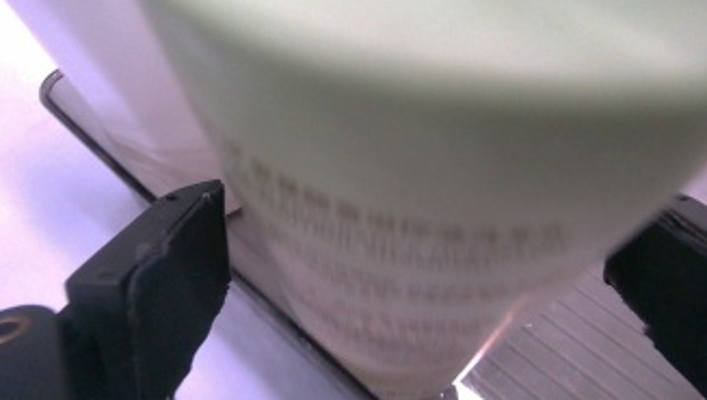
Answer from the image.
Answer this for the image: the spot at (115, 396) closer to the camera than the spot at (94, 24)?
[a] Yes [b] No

a

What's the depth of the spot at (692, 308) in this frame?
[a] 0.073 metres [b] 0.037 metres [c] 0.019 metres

a

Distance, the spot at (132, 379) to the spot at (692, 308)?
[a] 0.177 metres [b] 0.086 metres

b

